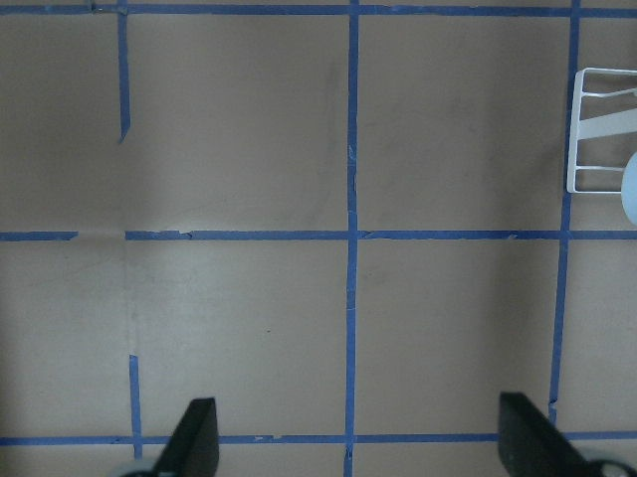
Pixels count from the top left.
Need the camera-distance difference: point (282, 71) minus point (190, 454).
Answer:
~14.8 inches
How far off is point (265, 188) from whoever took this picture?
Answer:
~19.9 inches
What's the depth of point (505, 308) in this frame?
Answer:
~20.6 inches
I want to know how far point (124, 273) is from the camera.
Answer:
~20.2 inches
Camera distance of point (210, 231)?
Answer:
~20.0 inches
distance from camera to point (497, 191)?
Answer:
~20.0 inches
